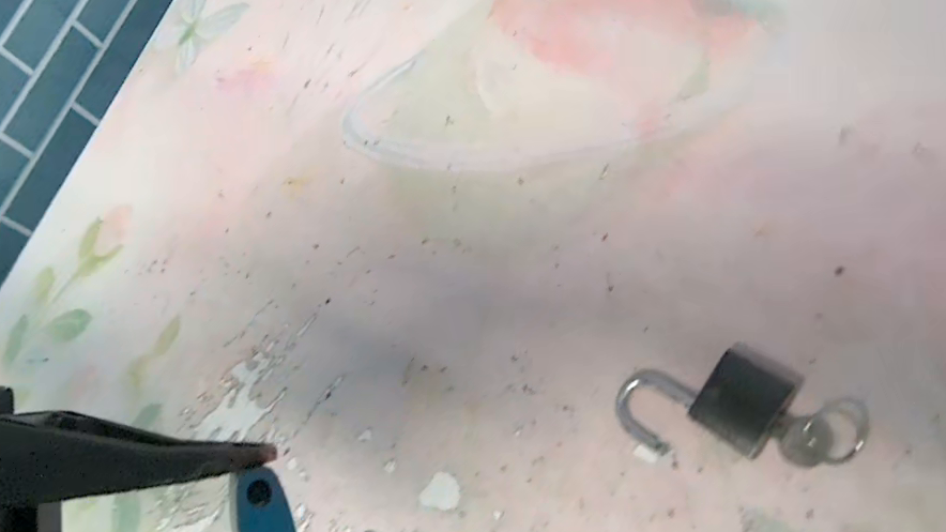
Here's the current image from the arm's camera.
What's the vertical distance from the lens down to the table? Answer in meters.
It's 0.326 metres up.
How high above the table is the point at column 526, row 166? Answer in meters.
Its height is 0.000 metres.
